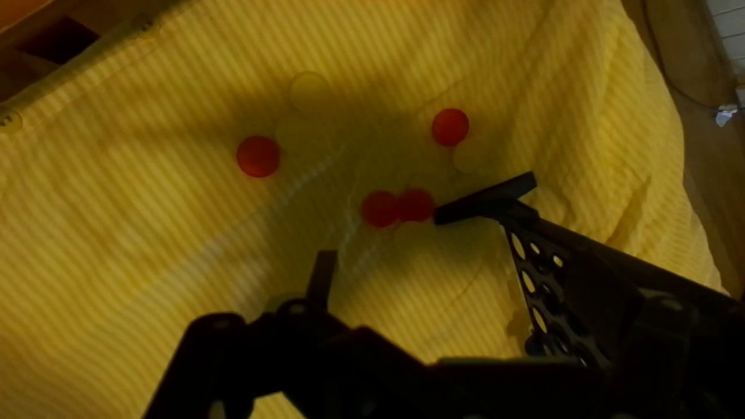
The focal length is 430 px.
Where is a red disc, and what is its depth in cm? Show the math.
Location: (257, 155)
Endpoints: (236, 156), (279, 156)
Size in pixels = 279 - 236 = 43 px
Real size ≈ 3.2 cm
Distance from the camera = focal length · real size / size in pixels = 430 · 3.2 / 43 = 32.0 cm
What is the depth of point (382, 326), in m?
0.389
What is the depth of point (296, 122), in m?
0.333
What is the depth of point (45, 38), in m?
0.290
